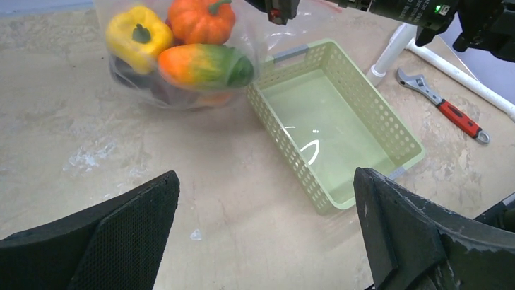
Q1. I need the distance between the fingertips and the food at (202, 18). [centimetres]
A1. 28.2 cm

